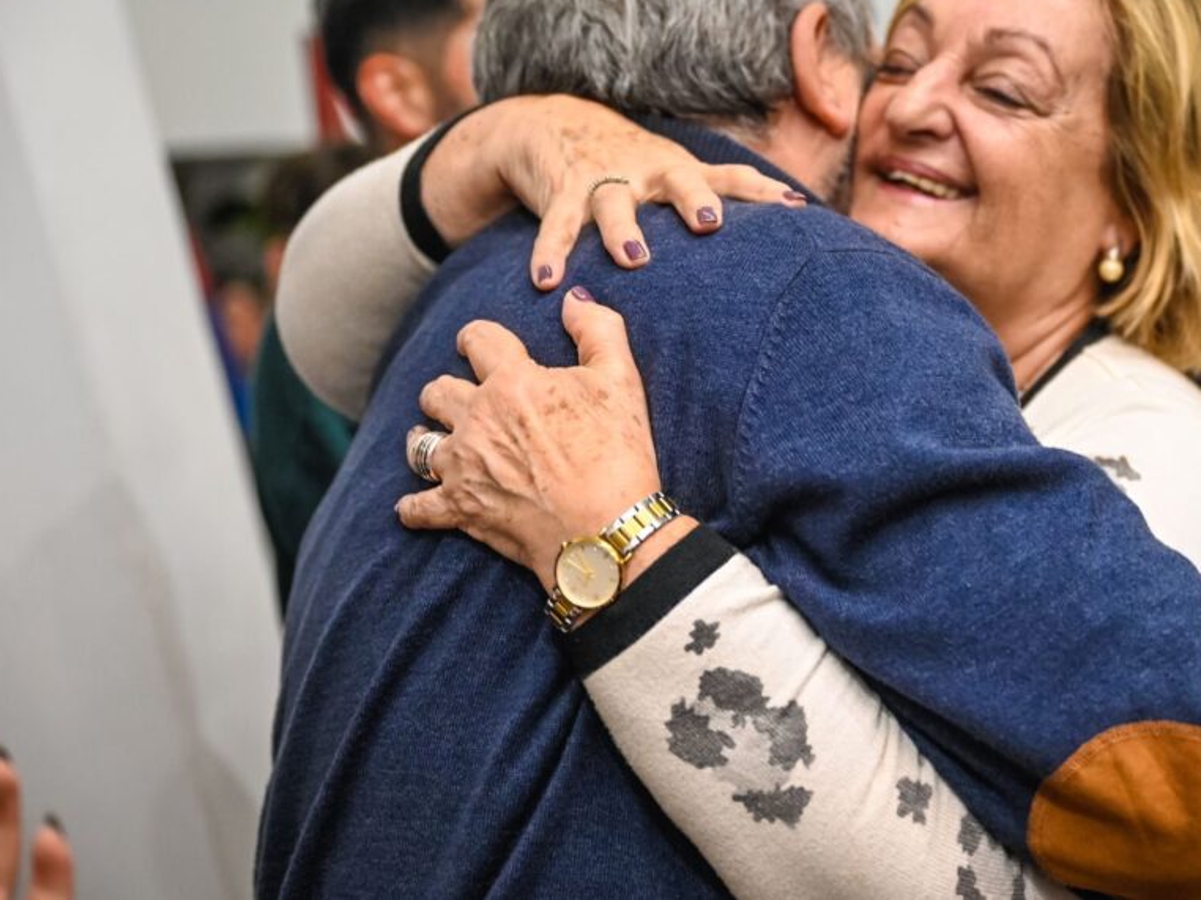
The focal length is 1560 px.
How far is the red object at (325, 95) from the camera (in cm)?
459.4
